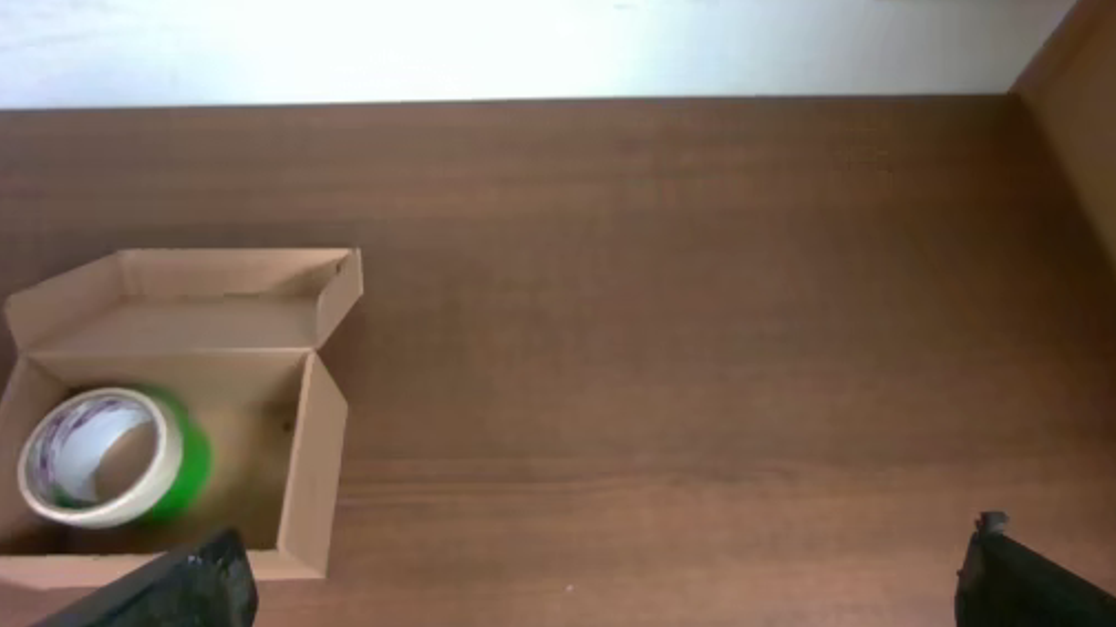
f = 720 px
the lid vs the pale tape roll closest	the pale tape roll
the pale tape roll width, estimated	94 mm
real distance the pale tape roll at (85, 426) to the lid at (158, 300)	127 mm
